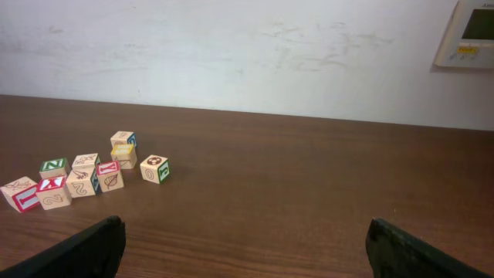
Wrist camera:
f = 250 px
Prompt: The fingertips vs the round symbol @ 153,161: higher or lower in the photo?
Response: Lower

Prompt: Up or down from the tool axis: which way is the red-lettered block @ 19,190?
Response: down

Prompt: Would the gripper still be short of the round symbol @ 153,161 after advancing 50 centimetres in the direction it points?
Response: No

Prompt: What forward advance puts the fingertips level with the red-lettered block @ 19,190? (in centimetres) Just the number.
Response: 18.7

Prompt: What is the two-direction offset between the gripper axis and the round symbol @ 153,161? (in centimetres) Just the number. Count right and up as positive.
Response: -14.3, -12.2

